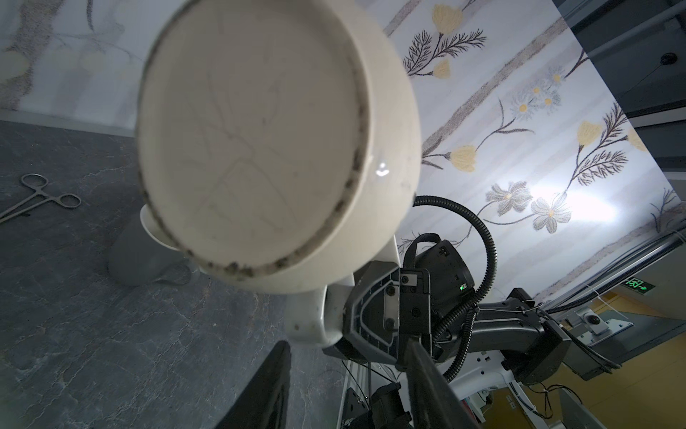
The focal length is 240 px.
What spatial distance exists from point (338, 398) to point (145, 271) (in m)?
0.460

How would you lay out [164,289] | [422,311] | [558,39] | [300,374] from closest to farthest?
1. [422,311]
2. [164,289]
3. [300,374]
4. [558,39]

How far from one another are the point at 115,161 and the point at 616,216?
3.902 ft

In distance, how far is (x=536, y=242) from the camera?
693mm

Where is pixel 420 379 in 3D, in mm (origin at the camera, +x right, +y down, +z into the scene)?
(20, 46, 71)

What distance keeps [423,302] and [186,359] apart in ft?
1.152

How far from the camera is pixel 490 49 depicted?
0.629m

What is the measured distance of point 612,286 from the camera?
0.640m

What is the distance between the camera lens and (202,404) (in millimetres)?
321

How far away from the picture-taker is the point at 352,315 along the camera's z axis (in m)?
0.134

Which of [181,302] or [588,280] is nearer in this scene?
[181,302]

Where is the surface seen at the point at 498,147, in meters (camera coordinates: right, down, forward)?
(0.410, -0.169, 0.665)

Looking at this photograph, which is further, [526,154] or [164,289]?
[526,154]

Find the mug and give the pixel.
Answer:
(252, 141)

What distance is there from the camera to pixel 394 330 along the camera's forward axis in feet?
0.534

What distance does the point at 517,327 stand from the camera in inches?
13.24

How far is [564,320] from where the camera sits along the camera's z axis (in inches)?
27.22

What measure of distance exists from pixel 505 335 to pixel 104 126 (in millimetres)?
800
